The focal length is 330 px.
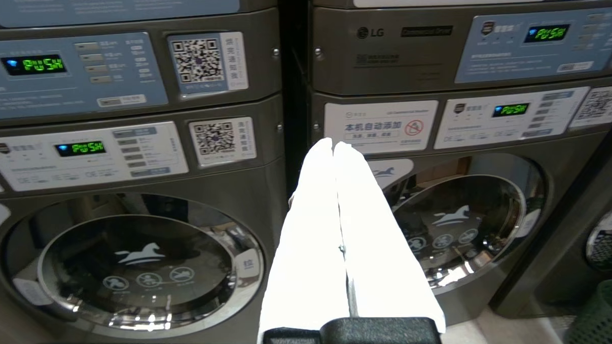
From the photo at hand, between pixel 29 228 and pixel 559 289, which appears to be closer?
pixel 29 228

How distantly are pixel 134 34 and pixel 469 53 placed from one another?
19.08 inches

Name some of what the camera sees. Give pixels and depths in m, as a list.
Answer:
- laundry basket (602, 318): 1.047 m

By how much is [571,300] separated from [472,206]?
77.4 cm

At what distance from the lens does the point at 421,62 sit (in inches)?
20.28

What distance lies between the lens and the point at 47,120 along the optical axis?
48.0 centimetres

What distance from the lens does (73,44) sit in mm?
422

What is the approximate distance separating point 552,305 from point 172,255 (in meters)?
1.313

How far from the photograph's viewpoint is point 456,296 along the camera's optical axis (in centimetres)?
105.3

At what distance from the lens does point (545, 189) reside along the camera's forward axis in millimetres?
797

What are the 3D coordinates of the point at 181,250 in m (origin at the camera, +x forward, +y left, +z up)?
(0.749, 0.284, -0.179)

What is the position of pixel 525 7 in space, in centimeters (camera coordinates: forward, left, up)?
(48.2, -31.6, 23.8)

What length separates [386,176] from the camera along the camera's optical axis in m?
0.665

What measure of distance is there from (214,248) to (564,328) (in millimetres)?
1317

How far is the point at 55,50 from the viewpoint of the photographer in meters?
0.424

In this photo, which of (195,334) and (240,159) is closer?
(240,159)

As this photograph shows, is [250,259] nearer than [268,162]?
No

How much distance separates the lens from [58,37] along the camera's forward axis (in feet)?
1.362
